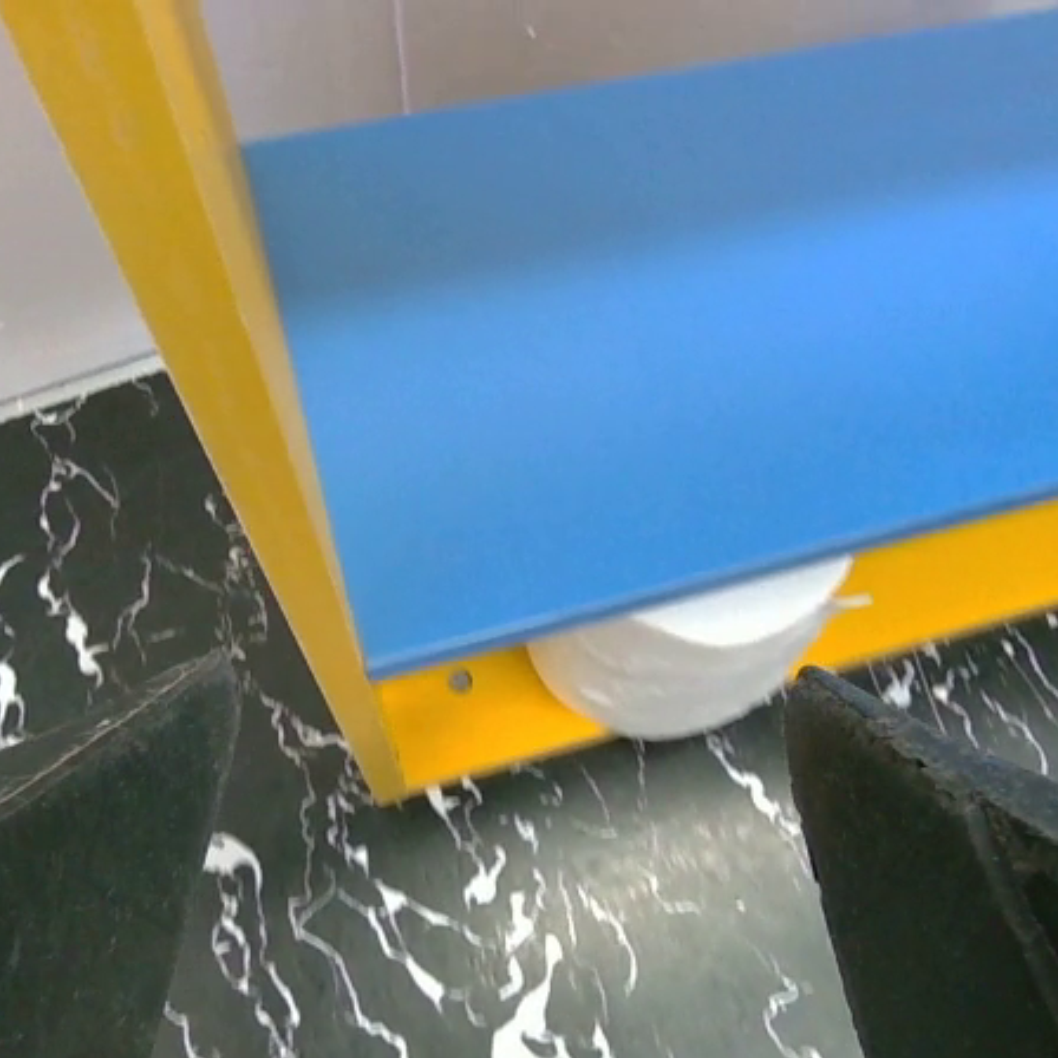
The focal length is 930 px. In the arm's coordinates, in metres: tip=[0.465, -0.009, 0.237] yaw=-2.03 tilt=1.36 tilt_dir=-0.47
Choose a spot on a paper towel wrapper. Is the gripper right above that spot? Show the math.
Paper towel wrapper: at (683, 667)
Going straight down, the gripper lands at: (483, 903)
Offset right in the image ≈ 0.061 m
Offset up in the image ≈ 0.058 m
Image right, in the arm's axes = (cos(yaw), sin(yaw)) = (cos(-2.03), sin(-2.03)) = (-0.443, -0.896)
Image up, in the arm's axes = (-sin(yaw), cos(yaw)) = (0.896, -0.443)
Move = offset right × image right + offset up × image up = 0.061 × (-0.443, -0.896) + 0.058 × (0.896, -0.443) = (0.025, -0.080) m
New position = tip + move = (0.465, -0.009) + (0.025, -0.080) = (0.490, -0.089) m
Length of the move = √(0.025² + (-0.080)²) = 0.084 m
Lined up (within 0.02 m)? 0.084 ≥ 0.02, so no
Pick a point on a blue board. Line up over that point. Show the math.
Blue board: at (641, 341)
Going straight down, the gripper lands at: (483, 903)
Offset right in the image ≈ 0.043 m
Offset up in the image ≈ 0.144 m
Image right, in the arm's axes = (cos(yaw), sin(yaw)) = (cos(-2.03), sin(-2.03)) = (-0.443, -0.896)
Image up, in the arm's axes = (-sin(yaw), cos(yaw)) = (0.896, -0.443)
Move = offset right × image right + offset up × image up = 0.043 × (-0.443, -0.896) + 0.144 × (0.896, -0.443) = (0.110, -0.102) m
New position = tip + move = (0.465, -0.009) + (0.110, -0.102) = (0.575, -0.111) m
Length of the move = √(0.110² + (-0.102)²) = 0.150 m
Lined up already (within 0.02 m)? 0.150 ≥ 0.02, so no
